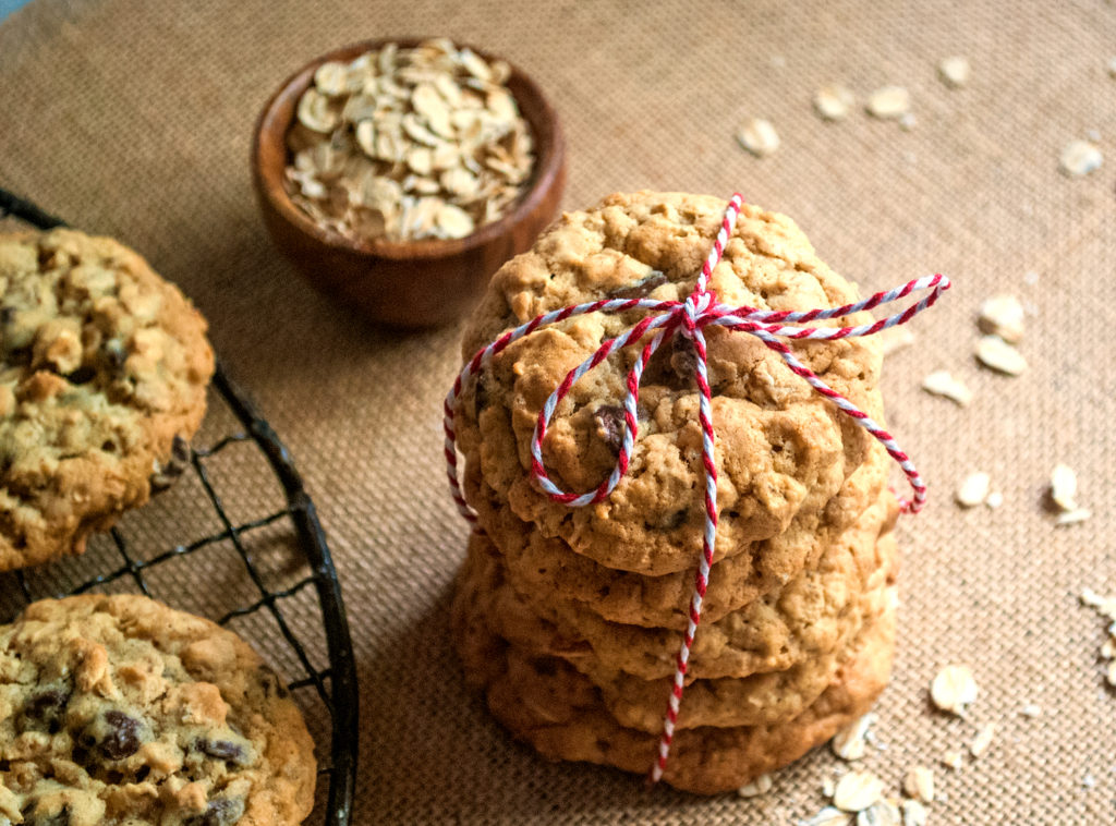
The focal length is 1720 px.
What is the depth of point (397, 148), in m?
0.416
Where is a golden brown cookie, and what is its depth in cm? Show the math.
Pixel: (694, 751)
Edge pixels: (470, 681), (865, 712)
Size in pixels = sqrt((865 - 470)**2 + (712 - 681)**2) = 396 px
Actual size ~ 8.6 cm
Distance from the camera = focal length * actual size / size in pixels = 1720 * 8.6 / 396 = 37.4 cm
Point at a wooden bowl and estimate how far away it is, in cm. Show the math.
Pixel: (404, 263)
Edge pixels: (264, 214), (547, 222)
Size in pixels = sqrt((547 - 264)**2 + (222 - 214)**2) = 283 px
Actual size ~ 6.8 cm
Distance from the camera = focal length * actual size / size in pixels = 1720 * 6.8 / 283 = 41.3 cm
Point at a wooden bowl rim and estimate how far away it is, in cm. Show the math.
Pixel: (416, 246)
Edge pixels: (253, 153), (559, 169)
Size in pixels = sqrt((559 - 253)**2 + (169 - 153)**2) = 306 px
Actual size ~ 7.3 cm
Distance from the camera = focal length * actual size / size in pixels = 1720 * 7.3 / 306 = 41.0 cm
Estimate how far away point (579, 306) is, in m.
0.317
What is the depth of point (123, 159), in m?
0.470
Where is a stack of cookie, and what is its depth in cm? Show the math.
Pixel: (641, 545)
Edge pixels: (645, 192), (703, 790)
Size in pixels = sqrt((703 - 645)**2 + (790 - 192)**2) = 601 px
Actual size ~ 11.4 cm
Distance from the camera = focal length * actual size / size in pixels = 1720 * 11.4 / 601 = 32.6 cm
